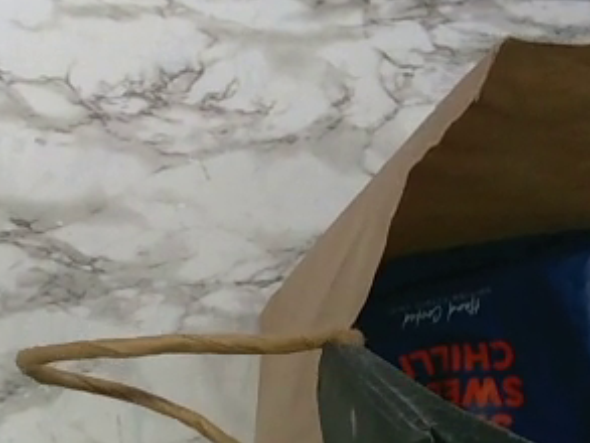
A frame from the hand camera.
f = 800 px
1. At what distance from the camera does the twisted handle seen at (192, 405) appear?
approximately 0.465 metres
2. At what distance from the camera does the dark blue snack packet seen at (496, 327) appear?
approximately 0.370 metres
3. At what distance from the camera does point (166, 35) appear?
approximately 0.567 metres
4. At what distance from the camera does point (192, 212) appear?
approximately 0.514 metres
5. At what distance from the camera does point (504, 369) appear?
approximately 0.369 metres
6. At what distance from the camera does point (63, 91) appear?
approximately 0.535 metres
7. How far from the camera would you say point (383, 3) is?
approximately 0.606 metres
